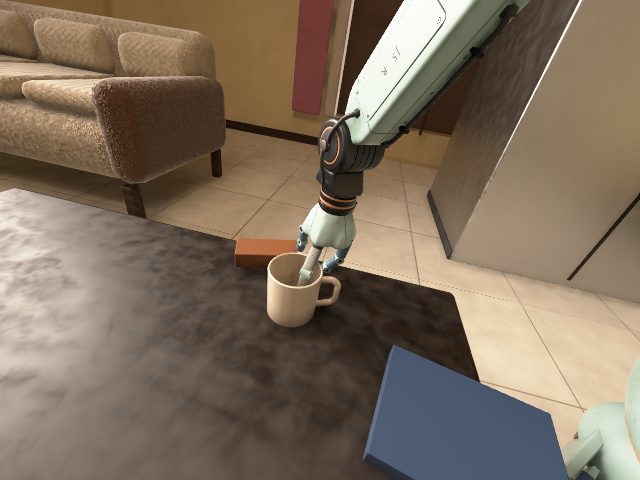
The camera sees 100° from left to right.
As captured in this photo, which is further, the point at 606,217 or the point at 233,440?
the point at 606,217

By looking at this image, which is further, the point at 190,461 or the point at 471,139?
the point at 471,139

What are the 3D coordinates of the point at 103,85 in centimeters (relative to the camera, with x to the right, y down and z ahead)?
(-86.3, -61.6, 107.9)

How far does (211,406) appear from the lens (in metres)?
0.342

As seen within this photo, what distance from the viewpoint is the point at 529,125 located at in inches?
45.78

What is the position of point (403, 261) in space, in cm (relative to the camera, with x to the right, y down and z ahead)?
(46.3, 11.9, 150.0)

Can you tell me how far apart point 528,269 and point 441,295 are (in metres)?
1.285

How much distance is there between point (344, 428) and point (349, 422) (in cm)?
1.0

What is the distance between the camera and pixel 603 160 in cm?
117.3

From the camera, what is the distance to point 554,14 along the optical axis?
1086mm

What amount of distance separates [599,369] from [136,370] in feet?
5.112

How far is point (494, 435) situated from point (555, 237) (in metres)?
1.462

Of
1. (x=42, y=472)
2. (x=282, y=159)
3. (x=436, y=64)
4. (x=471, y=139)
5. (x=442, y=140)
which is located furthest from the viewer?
(x=442, y=140)

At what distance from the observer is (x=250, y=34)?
9.380ft

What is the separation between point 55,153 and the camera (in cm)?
126.8

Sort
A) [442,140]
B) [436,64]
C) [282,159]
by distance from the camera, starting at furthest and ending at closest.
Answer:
[442,140], [282,159], [436,64]

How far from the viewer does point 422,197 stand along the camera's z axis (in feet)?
7.728

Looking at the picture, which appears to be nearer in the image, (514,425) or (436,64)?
(436,64)

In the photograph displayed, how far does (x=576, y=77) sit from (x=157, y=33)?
2.097m

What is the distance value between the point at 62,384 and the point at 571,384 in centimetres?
144.8

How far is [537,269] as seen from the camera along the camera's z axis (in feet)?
4.895

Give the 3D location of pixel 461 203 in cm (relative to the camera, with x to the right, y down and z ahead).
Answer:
(83.0, -21.4, 158.8)

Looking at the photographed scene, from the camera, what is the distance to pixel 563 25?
101.0 centimetres
